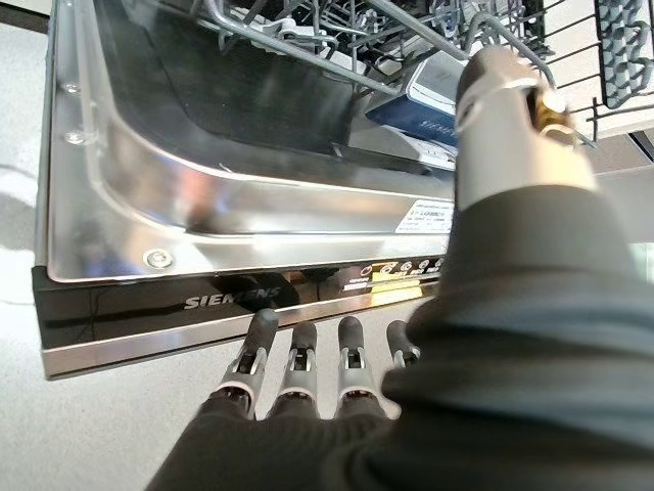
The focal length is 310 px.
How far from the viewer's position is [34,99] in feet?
1.496
